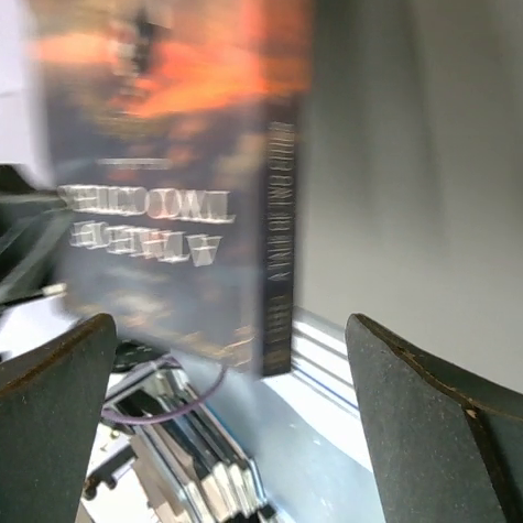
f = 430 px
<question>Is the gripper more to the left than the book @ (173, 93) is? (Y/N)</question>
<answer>N.</answer>
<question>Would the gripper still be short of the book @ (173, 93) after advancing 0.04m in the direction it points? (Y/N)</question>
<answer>Y.</answer>
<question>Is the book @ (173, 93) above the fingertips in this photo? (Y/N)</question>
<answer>Y.</answer>
